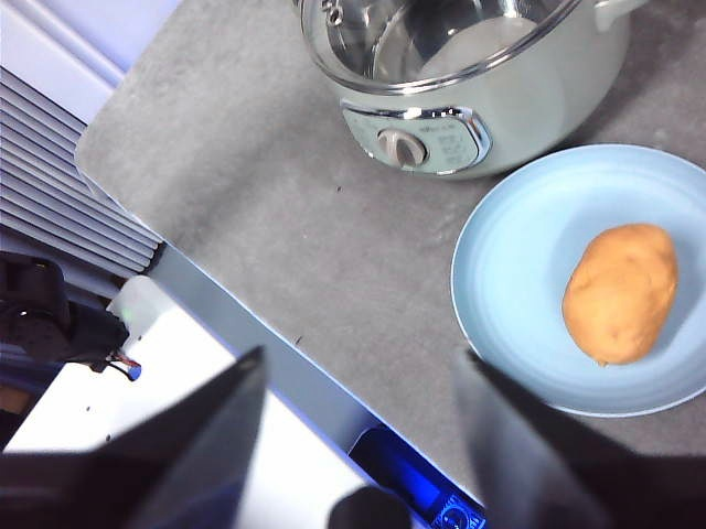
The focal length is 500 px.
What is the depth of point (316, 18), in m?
0.403
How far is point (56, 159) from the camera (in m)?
1.361
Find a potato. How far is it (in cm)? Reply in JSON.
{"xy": [622, 291], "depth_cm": 30.5}
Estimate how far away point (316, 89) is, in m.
0.575
